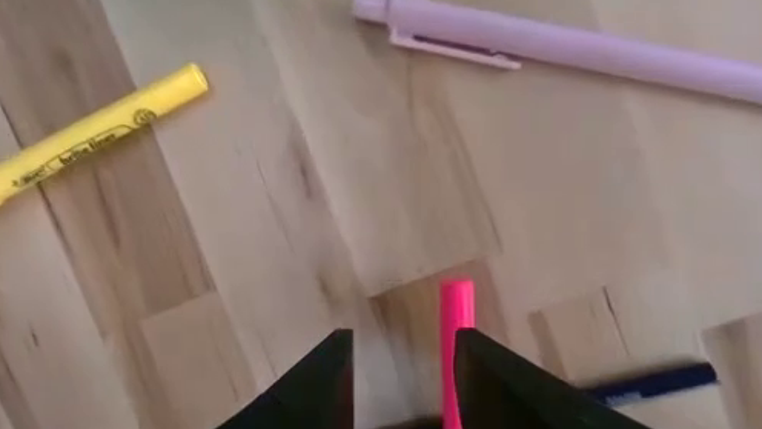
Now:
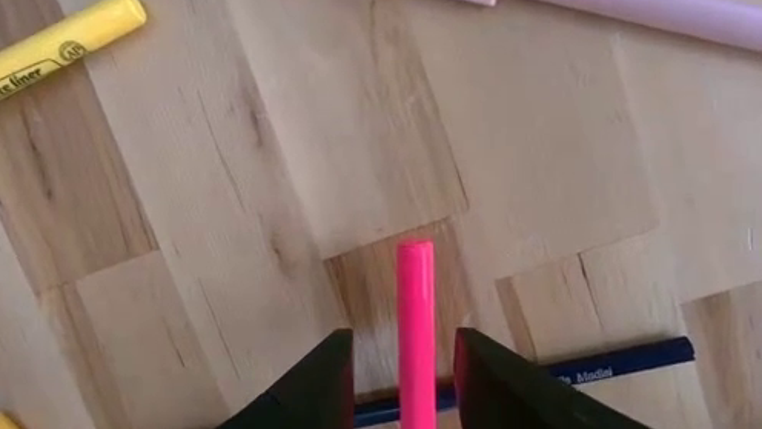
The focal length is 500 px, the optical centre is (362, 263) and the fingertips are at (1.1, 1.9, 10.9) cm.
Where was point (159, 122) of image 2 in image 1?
[218, 176]
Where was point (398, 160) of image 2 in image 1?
[435, 208]
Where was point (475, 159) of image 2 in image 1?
[506, 205]
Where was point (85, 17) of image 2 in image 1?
[155, 88]
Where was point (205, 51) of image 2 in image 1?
[260, 114]
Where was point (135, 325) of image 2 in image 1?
[193, 358]
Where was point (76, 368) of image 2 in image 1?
[136, 401]
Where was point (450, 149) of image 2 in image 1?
[483, 197]
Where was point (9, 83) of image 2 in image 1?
[88, 147]
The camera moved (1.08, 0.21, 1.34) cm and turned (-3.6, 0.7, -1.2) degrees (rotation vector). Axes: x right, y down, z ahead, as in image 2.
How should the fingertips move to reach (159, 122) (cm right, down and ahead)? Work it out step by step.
In image 1: (218, 176)
Lens distortion: small
Corrected for the turn = (218, 176) rotated by (3.6, -0.7, 1.2) degrees = (212, 140)
Parallax in x = 212 - 159 = 53 px
Pixels from centre = 212 - 362 = -150 px
Depth = (focal length * move right - pixels from centre * move ahead) / parallax = (500 * 1.08 - (-150) * 1.34) / 53 = (540 - (-201)) / 53 = 741 / 53 = 14.0 cm
Right of the camera = (x - centre x) * depth / focal length = (159 - 362) * 14.0 / 500 = -5.7 cm
Down from the camera = (y - centre y) * depth / focal length = (122 - 263) * 14.0 / 500 = -3.9 cm
Offset = (right, down, depth) - fingertips = (-5.7, -3.9, 14.0) - (1.1, 1.9, 10.9) = (-6.8, -5.8, 3.1) cm
Between the fingers? no
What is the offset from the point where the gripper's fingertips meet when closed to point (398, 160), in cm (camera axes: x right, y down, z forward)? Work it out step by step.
In image 1: (435, 208)
Lens distortion: small
Corrected for the turn = (435, 208) rotated by (3.6, -0.7, 1.2) degrees = (431, 178)
Parallax in x = 431 - 398 = 33 px
Pixels from centre = 431 - 362 = 69 px
Depth = (focal length * move right - pixels from centre * move ahead) / parallax = (500 * 1.08 - 69 * 1.34) / 33 = (540 - 92.46) / 33 = 447.54 / 33 = 13.6 cm
Right of the camera = (x - centre x) * depth / focal length = (398 - 362) * 13.6 / 500 = 1.0 cm
Down from the camera = (y - centre y) * depth / focal length = (160 - 263) * 13.6 / 500 = -2.8 cm
Offset = (right, down, depth) - fingertips = (1.0, -2.8, 13.6) - (1.1, 1.9, 10.9) = (-0.1, -4.7, 2.7) cm
Between the fingers? no
